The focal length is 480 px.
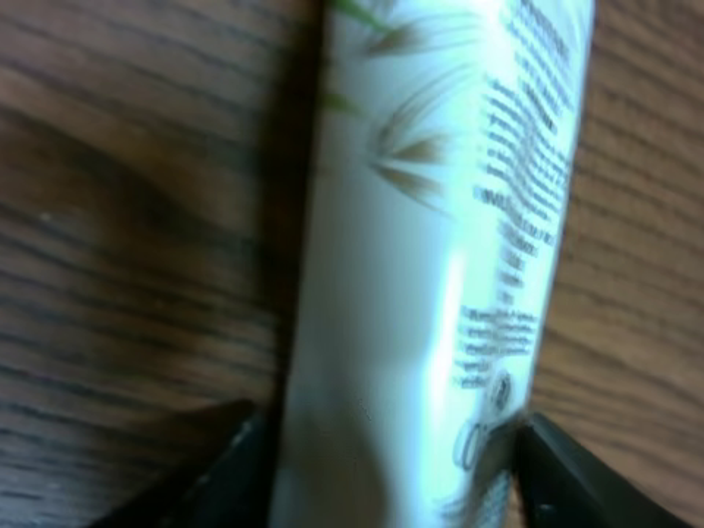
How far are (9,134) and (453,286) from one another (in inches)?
3.15

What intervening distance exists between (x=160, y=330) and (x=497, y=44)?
0.259ft

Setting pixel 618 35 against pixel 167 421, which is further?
pixel 618 35

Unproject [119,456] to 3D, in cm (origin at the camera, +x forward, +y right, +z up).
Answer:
(9.6, -4.5, -3.8)

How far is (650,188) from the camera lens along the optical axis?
130mm

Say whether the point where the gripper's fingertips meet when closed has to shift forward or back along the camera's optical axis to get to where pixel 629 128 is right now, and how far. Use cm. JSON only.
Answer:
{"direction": "forward", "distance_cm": 3.1}

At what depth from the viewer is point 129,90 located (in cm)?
9.0

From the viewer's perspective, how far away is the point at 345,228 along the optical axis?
7.0cm

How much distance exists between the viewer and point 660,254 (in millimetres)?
133

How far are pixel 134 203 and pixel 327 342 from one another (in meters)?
0.05

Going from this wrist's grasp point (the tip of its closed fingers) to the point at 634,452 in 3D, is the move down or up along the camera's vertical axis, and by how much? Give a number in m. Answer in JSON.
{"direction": "down", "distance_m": 0.023}

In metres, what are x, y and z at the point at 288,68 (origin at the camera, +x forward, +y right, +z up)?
(0.098, -0.013, 0.040)

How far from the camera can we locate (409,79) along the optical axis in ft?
0.21

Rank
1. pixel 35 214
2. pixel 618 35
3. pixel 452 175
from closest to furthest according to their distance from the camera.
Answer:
pixel 452 175 < pixel 35 214 < pixel 618 35

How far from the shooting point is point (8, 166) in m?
0.09

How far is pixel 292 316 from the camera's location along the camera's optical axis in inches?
4.08

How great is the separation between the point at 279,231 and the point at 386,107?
0.04 meters

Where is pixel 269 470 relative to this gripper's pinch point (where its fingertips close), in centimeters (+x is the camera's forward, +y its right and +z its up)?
(0.5, -2.4, -0.8)

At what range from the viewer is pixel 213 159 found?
9.6cm

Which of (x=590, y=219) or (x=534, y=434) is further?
(x=590, y=219)

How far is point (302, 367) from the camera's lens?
0.263 ft

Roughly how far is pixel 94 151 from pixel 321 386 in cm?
5.9

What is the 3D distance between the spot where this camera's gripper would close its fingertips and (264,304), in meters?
0.04

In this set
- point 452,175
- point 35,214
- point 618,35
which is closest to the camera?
point 452,175

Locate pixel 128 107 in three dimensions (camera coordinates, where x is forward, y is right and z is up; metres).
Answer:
(0.091, -0.041, 0.029)

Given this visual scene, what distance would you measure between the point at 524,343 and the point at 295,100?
68 millimetres

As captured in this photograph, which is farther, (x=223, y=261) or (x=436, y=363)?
(x=223, y=261)
